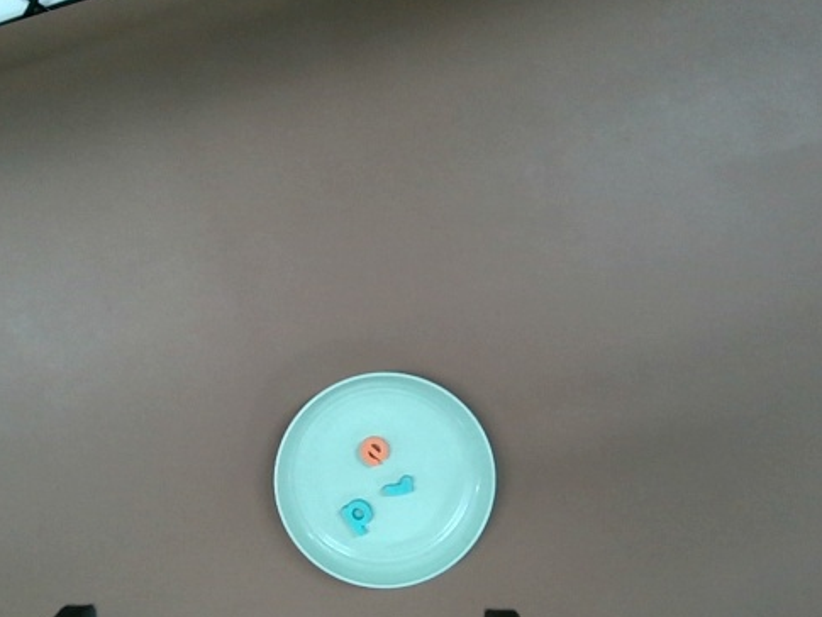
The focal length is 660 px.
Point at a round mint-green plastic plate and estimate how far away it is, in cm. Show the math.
Position in the image: (421, 531)
Edge pixels: (275, 480), (495, 480)
Apparent size = 495 - 275 = 220 px
Physical size ≈ 19.8 cm
Depth = focal length × physical size / apparent size = 660 × 19.8 / 220 = 59.4 cm
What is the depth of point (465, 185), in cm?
58.4
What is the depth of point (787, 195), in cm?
57.9
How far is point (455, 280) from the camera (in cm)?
59.3
